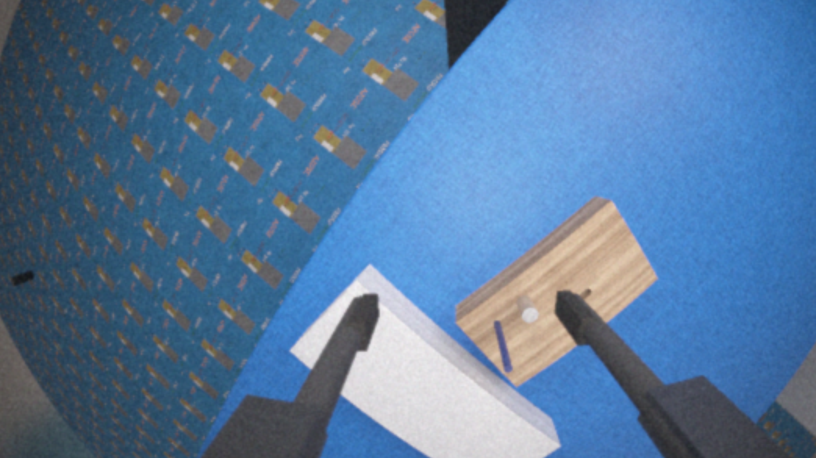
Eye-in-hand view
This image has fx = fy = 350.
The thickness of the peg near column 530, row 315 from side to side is 1.1 centimeters.
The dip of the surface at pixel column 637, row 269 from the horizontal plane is 0 degrees.
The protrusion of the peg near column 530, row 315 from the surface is 2.3 centimeters.
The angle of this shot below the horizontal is 76 degrees.
